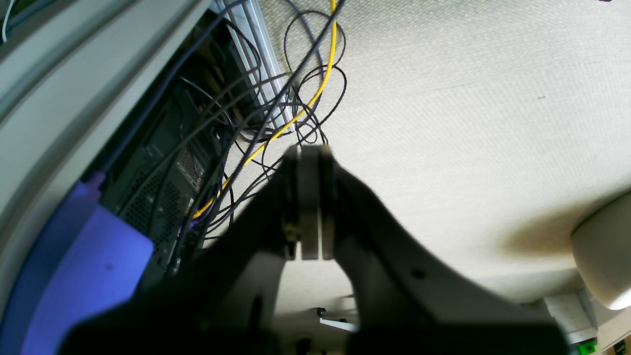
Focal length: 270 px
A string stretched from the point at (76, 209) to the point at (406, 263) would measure 16 cm.
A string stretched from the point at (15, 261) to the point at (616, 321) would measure 206 cm.
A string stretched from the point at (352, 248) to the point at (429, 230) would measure 105 cm.
